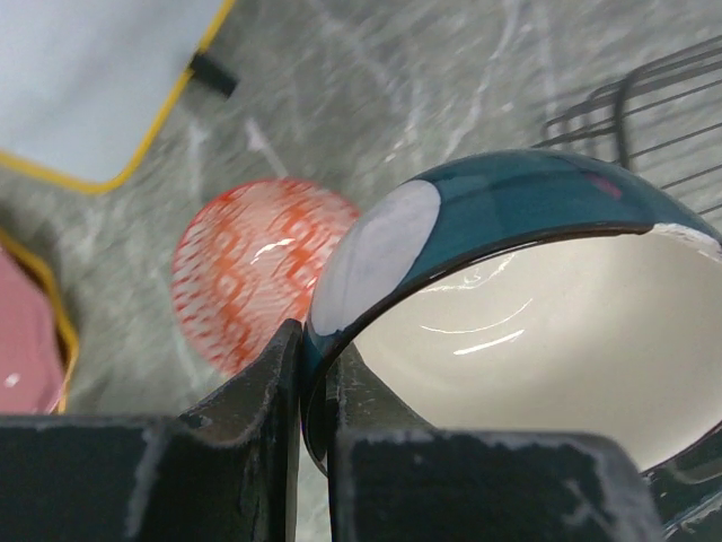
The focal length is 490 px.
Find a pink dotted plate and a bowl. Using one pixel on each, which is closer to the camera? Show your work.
Pink dotted plate: pixel (262, 236), depth ≈ 27.9 cm
Bowl: pixel (548, 305), depth ≈ 15.9 cm
Compare the depths: 15.9 < 27.9
Closer to the camera: bowl
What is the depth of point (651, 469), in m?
0.146
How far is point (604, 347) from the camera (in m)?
0.154
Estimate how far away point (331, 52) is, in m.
0.318
